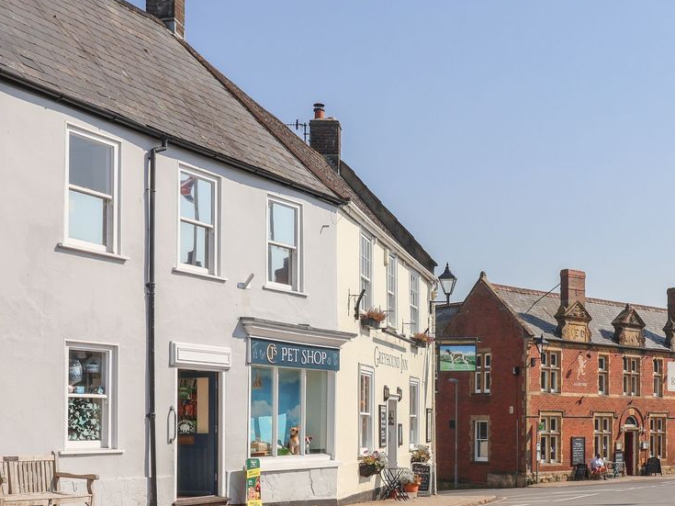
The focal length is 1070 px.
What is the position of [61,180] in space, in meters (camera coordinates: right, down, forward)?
(-4.13, -1.08, 16.13)

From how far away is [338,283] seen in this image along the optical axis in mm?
23704

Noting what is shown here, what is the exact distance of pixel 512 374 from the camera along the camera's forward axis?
5732 cm

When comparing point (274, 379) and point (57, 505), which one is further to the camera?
point (274, 379)

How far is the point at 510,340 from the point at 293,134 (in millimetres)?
30223

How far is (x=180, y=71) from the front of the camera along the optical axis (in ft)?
75.8

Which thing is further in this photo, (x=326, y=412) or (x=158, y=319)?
(x=326, y=412)

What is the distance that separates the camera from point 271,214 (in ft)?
70.1

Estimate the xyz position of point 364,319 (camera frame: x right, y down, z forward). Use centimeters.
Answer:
(64, 158, 2543)

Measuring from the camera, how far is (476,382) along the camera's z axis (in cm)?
5907

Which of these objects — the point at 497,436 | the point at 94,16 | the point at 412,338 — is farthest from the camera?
the point at 497,436

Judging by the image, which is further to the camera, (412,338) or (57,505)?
(412,338)

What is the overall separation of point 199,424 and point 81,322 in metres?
4.06

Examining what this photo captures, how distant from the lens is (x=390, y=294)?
29.3m

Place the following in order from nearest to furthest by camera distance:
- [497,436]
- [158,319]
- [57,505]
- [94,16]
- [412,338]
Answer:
[57,505] < [158,319] < [94,16] < [412,338] < [497,436]

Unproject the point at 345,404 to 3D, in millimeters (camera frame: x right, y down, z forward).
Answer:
(186, 3379, 23827)

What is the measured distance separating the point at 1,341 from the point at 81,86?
4.42 metres

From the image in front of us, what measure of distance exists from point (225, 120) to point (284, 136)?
6419 mm

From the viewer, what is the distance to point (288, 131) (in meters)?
30.5

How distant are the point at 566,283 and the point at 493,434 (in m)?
10.2

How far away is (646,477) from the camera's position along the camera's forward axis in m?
62.0

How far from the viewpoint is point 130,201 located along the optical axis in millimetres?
17544

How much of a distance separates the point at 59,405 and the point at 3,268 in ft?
7.42
